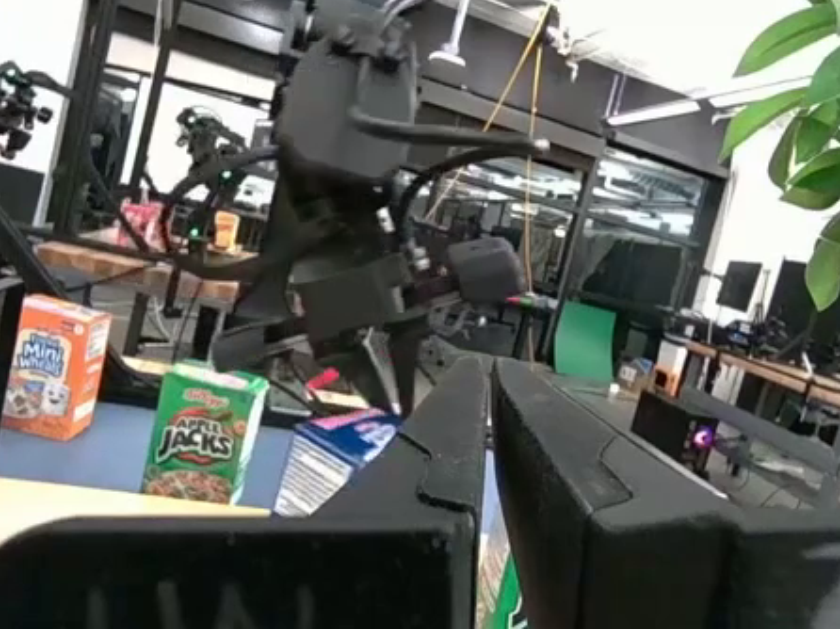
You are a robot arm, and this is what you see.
<question>Lateral offset direction of the green cereal box near (211,402) relative to the TCP: left or right?</question>
<answer>To line up with the green cereal box near (211,402), the gripper must shift left.</answer>
<question>Up or down, in the image from the gripper's camera, to point the fingers at the green cereal box near (211,402)?</question>
<answer>The gripper, to aim squarely at the green cereal box near (211,402), must move in the image down.</answer>
<question>In gripper-forward terms, how far away is the green cereal box near (211,402) from the tips?</question>
<answer>The forward offset of the green cereal box near (211,402) from the gripper's fingertips along the tool axis is 0.323 m.</answer>
